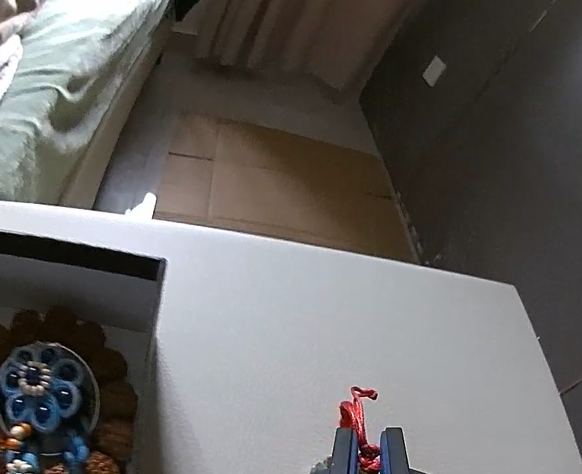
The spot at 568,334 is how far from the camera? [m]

Roughly 0.571 m.

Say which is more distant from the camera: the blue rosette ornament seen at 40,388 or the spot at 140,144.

The spot at 140,144.

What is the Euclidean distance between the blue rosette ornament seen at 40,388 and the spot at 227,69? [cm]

Roughly 150.7 cm.

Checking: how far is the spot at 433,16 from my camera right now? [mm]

Roughly 1221 mm.

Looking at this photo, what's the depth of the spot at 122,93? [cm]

Roughly 72.0 cm.

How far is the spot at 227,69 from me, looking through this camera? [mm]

Roughly 1459 mm.

